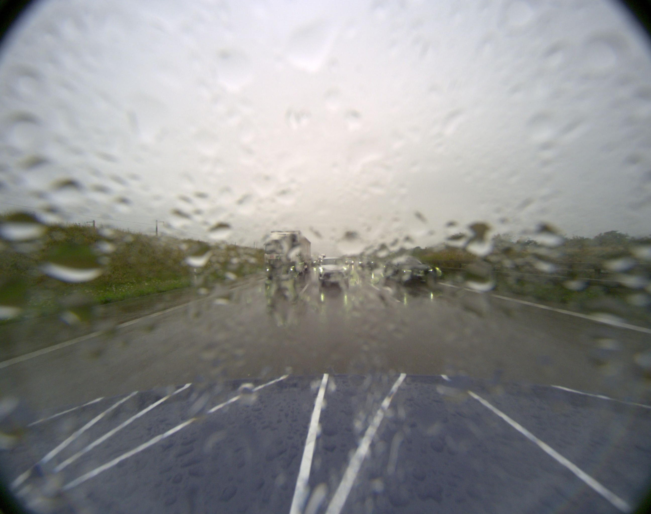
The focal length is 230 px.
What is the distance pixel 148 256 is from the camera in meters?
18.8

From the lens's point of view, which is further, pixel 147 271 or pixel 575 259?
pixel 147 271

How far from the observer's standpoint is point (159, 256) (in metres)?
19.4

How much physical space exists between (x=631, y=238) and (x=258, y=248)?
59610mm

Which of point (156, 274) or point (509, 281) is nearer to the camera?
point (509, 281)

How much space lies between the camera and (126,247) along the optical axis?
17981mm

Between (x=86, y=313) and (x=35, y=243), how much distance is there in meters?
8.31

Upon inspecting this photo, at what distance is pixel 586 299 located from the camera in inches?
245

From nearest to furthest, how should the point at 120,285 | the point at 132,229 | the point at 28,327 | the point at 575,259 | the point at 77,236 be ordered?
the point at 28,327 < the point at 575,259 < the point at 120,285 < the point at 77,236 < the point at 132,229

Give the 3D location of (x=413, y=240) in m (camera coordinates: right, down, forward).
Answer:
(4.77, -1.03, 12.58)

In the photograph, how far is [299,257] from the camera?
775 inches

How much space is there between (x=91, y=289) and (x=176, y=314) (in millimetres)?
8485

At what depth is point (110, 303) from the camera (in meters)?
9.42

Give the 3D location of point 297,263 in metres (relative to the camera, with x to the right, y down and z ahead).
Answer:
(-2.33, 0.31, 18.03)

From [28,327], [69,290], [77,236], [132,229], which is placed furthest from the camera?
[132,229]

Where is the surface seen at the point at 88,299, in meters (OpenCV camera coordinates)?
(-9.51, 1.58, 9.12)

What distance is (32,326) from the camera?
6848mm

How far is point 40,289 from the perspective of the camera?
9.79 m

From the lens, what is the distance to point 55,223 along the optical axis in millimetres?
14614

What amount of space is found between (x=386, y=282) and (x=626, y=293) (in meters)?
9.35

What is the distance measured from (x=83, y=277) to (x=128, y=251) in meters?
6.19

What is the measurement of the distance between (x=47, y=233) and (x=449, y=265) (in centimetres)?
2426

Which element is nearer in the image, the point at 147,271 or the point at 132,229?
the point at 147,271
